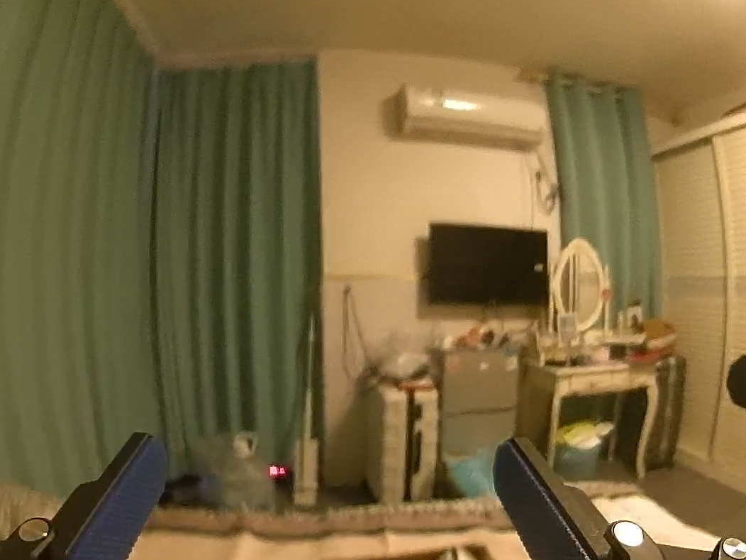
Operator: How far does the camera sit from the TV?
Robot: 2.22 m
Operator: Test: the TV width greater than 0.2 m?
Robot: yes
